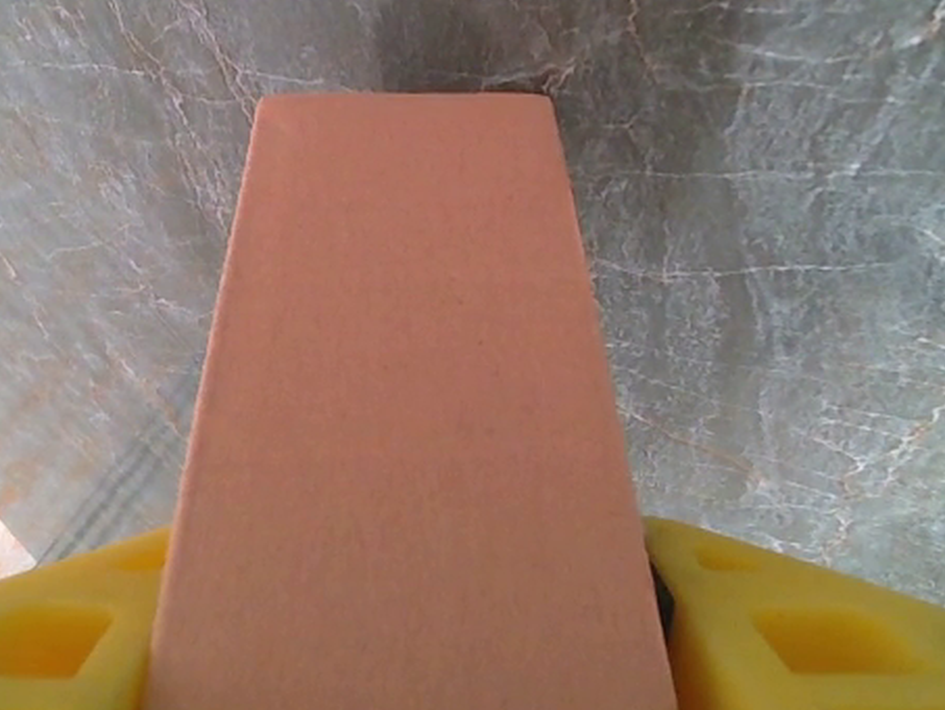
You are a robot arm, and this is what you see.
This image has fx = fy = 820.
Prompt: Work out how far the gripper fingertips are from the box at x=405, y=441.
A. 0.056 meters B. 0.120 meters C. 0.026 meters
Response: C.

